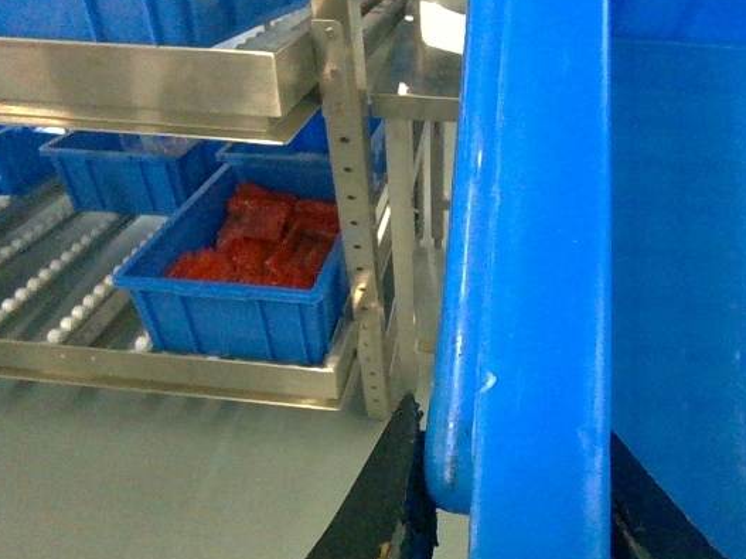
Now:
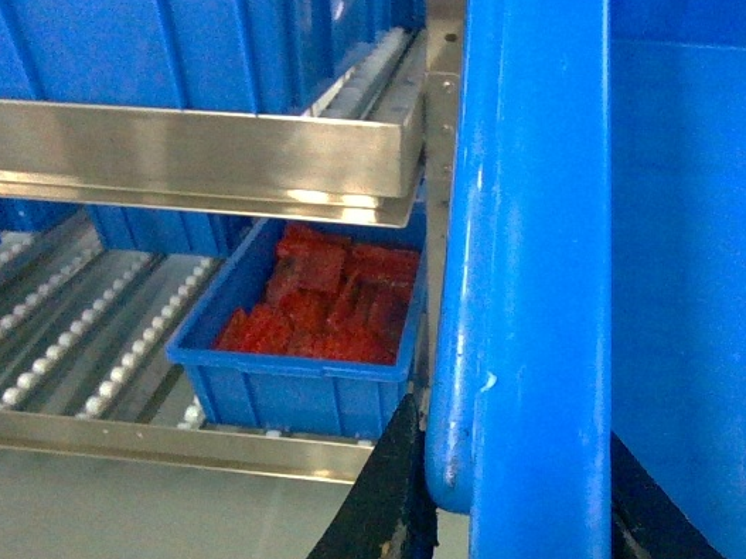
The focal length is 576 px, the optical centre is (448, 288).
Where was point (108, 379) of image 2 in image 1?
[68, 316]
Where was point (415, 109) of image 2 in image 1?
[294, 46]
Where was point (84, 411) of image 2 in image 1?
[45, 340]
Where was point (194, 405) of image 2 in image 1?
[143, 335]
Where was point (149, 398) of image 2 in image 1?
[103, 329]
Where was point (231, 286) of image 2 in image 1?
[179, 232]
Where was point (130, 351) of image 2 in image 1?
[91, 293]
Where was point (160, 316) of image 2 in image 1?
[121, 264]
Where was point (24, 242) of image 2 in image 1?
[1, 204]
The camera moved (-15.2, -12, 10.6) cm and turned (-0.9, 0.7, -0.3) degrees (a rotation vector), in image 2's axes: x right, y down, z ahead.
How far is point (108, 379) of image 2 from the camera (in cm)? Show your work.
In image 1: (68, 316)
Lens distortion: small
With the camera's turn undone = (68, 316) rotated by (0.9, -0.7, 0.3) degrees = (58, 305)
Parallax in y = 305 - 379 = -74 px
Pixels from centre = 305 - 288 = 17 px
Depth = (focal length * move down - pixels from centre * move ahead) / parallax = (576 * (-12) - 17 * 10.6) / (-74) = (-6912 - 180.2) / (-74) = -7092.2 / (-74) = 95.8 cm
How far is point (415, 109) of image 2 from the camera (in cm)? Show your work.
In image 1: (294, 46)
Lens distortion: small
With the camera's turn undone = (294, 46) rotated by (0.9, -0.7, 0.3) degrees = (287, 34)
Parallax in x = 287 - 415 = -128 px
Pixels from centre = 287 - 448 = -161 px
Depth = (focal length * move right - pixels from centre * move ahead) / parallax = (576 * (-15.2) - (-161) * 10.6) / (-128) = (-8755.2 - (-1706.6)) / (-128) = -7048.6 / (-128) = 55.1 cm
